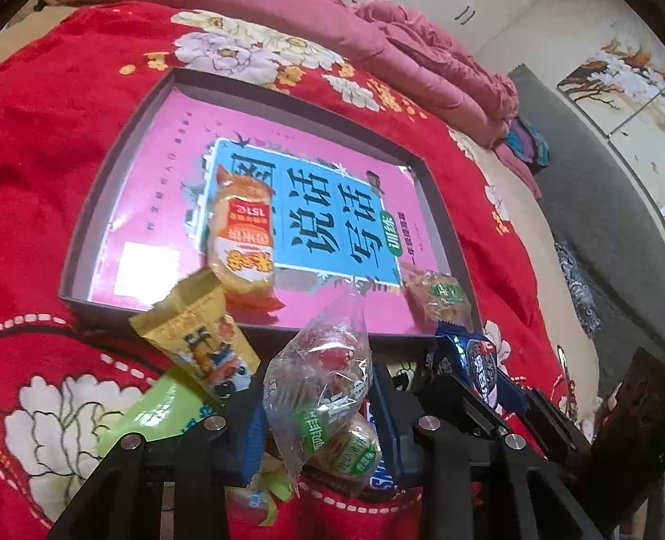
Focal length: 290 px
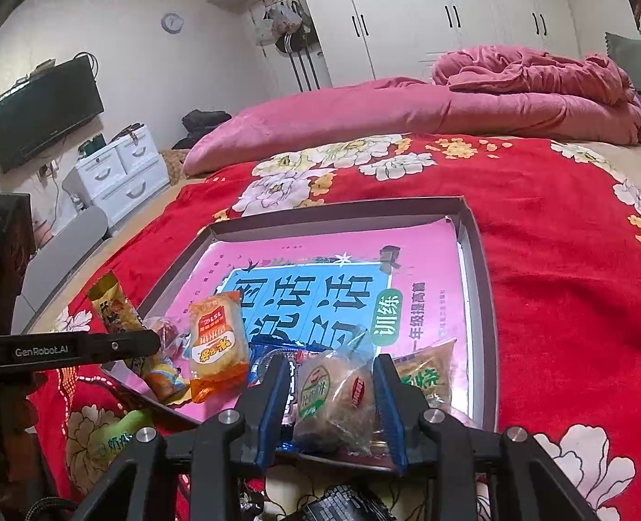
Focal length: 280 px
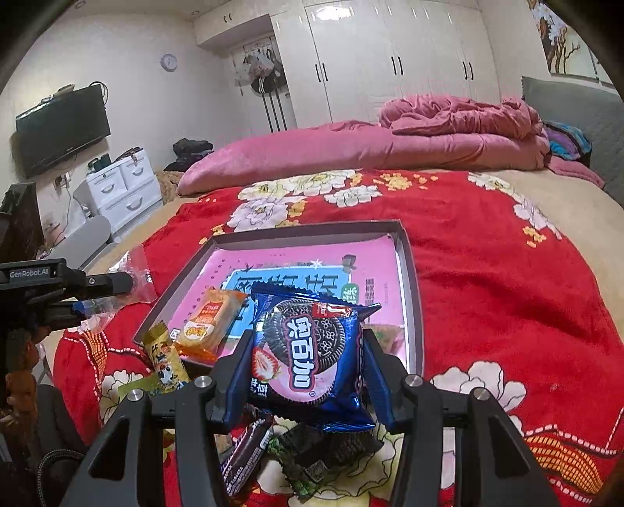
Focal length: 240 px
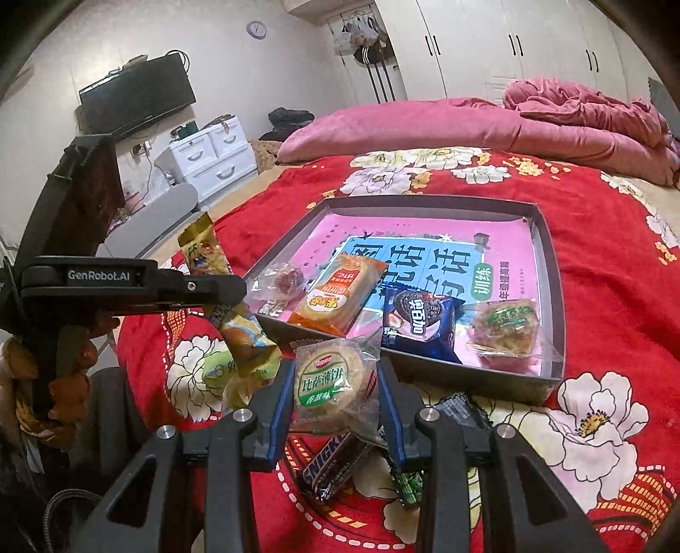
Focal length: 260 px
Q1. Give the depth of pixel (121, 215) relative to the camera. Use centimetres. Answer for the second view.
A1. 126.7 cm

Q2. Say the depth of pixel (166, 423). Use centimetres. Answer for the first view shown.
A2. 9.3 cm

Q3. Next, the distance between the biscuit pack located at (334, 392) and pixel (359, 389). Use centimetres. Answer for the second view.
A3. 0.9 cm

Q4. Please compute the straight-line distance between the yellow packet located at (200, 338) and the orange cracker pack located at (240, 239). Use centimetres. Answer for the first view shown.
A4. 6.4 cm

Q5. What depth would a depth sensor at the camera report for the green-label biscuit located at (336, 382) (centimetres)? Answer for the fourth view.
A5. 9.8 cm

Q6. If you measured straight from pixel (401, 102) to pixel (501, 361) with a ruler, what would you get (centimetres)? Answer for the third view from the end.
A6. 60.0 cm

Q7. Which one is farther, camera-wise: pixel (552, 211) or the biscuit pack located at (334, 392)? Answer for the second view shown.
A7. Pixel (552, 211)

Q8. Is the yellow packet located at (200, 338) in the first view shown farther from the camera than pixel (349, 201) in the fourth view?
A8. No

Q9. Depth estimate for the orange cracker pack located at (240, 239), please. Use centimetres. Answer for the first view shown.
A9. 15.1 cm

